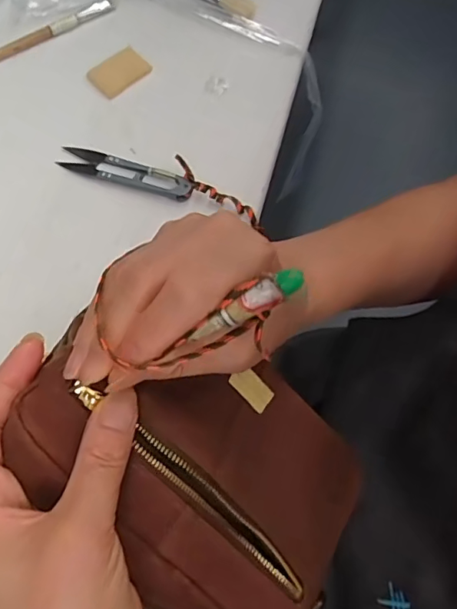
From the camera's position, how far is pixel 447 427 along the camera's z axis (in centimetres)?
28.0

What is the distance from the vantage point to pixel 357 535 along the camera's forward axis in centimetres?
30.4

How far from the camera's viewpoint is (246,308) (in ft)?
0.636

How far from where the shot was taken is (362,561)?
0.957 ft

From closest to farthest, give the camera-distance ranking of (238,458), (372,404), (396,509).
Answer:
(238,458), (396,509), (372,404)

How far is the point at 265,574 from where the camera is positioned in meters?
0.254

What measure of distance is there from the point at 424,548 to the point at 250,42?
380 mm

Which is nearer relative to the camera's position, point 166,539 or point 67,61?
point 166,539

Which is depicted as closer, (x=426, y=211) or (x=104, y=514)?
(x=104, y=514)

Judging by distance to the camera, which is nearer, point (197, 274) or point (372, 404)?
point (197, 274)

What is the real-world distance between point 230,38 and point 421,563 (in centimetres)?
39.4

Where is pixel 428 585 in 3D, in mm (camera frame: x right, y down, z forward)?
(92, 130, 256)

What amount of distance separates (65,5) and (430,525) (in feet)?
1.517

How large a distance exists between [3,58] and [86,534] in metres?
0.379

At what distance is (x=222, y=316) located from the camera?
0.642 feet

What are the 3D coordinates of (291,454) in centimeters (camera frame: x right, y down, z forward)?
(3.2, 7.9, 28.2)

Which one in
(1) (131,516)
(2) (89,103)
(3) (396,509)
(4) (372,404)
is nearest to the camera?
(1) (131,516)

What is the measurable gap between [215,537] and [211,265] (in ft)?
0.431

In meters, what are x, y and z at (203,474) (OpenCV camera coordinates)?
(-0.012, 0.076, 0.236)

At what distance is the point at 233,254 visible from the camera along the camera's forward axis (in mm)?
205

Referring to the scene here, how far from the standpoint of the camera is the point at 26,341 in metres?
0.229

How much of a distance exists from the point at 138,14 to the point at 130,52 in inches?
1.95

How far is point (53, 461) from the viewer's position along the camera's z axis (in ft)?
0.687
